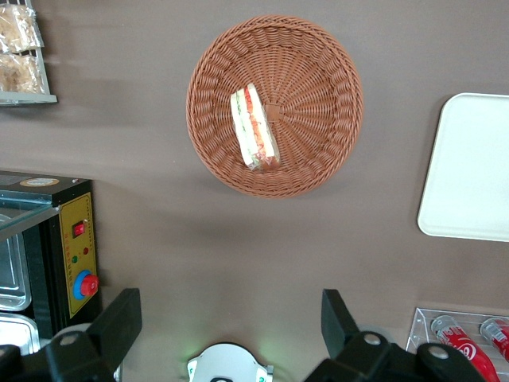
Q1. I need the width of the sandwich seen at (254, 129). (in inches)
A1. 2.1

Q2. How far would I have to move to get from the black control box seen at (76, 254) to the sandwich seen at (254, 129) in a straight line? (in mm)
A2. 421

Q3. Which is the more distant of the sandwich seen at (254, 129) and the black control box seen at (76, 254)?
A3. black control box

